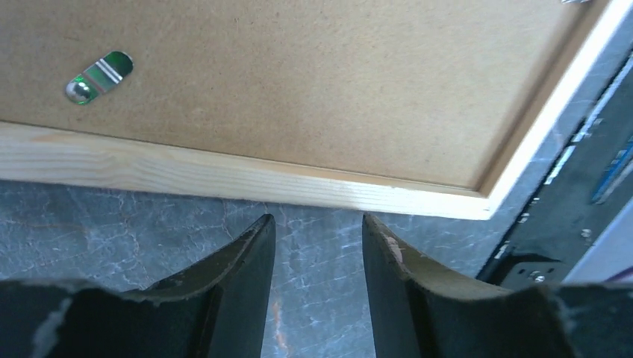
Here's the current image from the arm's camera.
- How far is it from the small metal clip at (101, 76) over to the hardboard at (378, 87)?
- About 0.098 m.
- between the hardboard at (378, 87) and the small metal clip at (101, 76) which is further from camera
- The hardboard.
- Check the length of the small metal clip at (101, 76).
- About 0.023 m.
